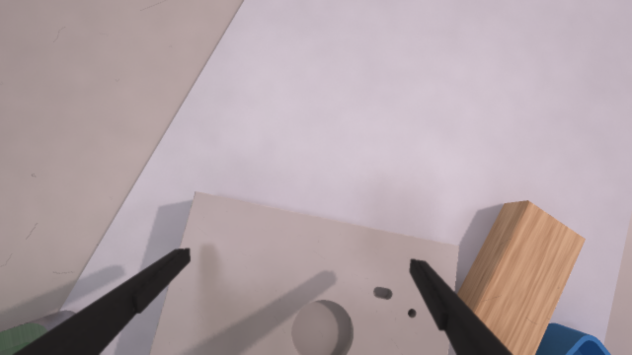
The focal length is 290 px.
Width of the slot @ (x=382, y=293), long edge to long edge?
About 0.2 inches.
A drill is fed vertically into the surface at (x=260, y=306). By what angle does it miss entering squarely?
About 0 degrees.
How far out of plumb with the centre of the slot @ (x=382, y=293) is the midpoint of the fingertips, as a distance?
About 1.8 inches.
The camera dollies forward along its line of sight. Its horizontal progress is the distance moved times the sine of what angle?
About 12 degrees.
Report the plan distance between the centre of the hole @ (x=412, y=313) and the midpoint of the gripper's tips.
About 2.4 inches.
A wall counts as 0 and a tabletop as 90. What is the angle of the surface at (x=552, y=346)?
About 0 degrees.
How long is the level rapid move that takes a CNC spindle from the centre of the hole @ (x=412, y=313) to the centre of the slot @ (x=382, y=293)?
About 0.7 inches.
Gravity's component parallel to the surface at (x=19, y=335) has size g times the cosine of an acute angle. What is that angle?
About 90 degrees.
